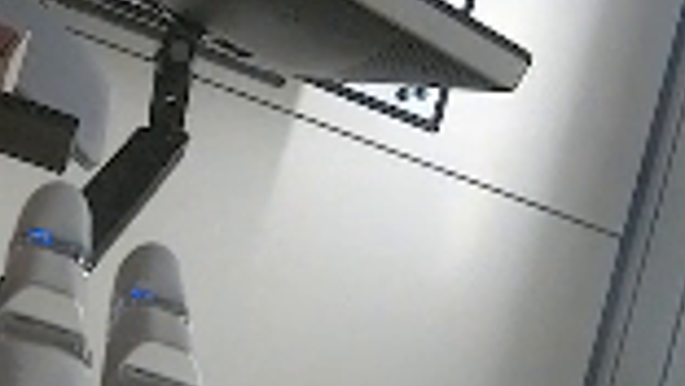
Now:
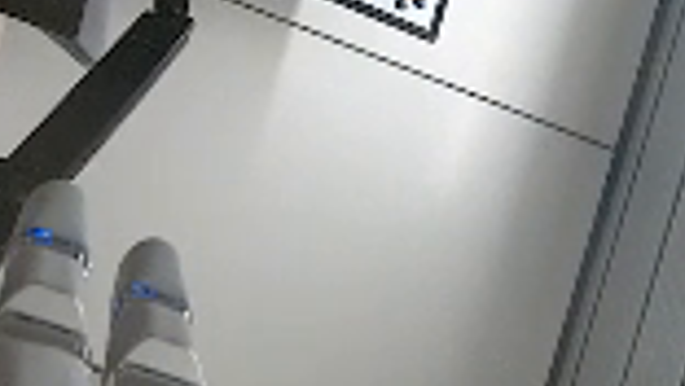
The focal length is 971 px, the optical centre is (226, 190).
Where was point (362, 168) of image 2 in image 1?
[368, 258]
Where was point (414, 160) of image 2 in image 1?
[420, 252]
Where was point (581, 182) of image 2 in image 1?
[590, 272]
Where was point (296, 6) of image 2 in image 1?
[298, 98]
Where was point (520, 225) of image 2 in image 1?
[530, 314]
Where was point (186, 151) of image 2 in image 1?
[191, 243]
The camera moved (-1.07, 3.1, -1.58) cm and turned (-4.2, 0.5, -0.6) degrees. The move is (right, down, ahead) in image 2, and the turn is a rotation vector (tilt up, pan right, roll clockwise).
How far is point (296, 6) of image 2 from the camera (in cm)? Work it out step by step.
In image 1: (298, 98)
Lens distortion: small, but non-square pixels can throw off triangulation
Estimated depth ≈ 234.1 cm
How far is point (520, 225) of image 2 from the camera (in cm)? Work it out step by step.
In image 1: (530, 314)
Lens distortion: small, but non-square pixels can throw off triangulation
Estimated depth ≈ 244.1 cm
